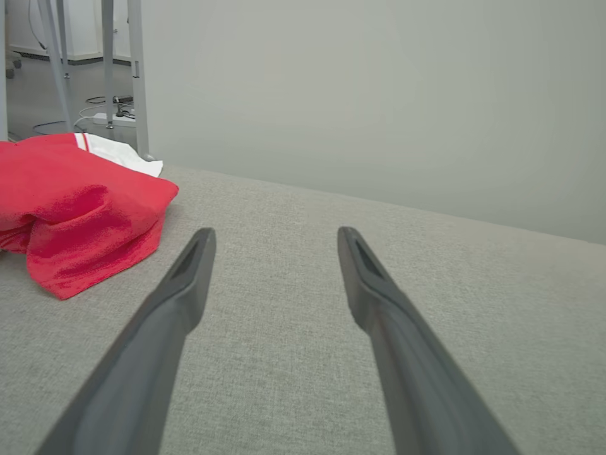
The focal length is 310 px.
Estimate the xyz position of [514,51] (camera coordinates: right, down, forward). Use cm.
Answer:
(36.6, -30.6, 55.5)

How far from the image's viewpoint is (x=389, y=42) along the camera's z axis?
1.835ft

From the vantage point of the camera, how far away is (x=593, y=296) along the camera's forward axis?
0.378 metres

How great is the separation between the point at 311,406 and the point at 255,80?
588mm

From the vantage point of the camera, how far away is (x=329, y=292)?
0.942 feet

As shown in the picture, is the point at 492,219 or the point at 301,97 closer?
the point at 301,97

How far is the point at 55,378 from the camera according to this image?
0.177m

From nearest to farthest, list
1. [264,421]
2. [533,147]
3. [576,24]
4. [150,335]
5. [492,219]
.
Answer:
[150,335] → [264,421] → [576,24] → [533,147] → [492,219]

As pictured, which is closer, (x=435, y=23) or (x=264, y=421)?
(x=264, y=421)

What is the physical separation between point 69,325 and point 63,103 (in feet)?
4.535

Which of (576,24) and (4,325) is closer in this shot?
(4,325)

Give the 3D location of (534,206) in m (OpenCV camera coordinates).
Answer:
(0.502, -0.045, 0.717)

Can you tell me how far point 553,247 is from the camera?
0.472 meters

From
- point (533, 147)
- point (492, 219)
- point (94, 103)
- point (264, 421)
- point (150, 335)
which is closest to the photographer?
point (150, 335)

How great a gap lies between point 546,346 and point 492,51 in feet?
1.656

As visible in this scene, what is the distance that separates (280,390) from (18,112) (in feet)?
6.575

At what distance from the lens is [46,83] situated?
1843 mm

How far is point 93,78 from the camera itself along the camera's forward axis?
212.9 cm

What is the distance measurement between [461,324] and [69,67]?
10.582 ft

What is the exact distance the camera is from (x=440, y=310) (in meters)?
0.298

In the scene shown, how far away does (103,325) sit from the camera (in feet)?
0.697

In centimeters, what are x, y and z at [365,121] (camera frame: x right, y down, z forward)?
(12.7, -21.8, 64.0)

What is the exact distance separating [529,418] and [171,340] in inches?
10.76
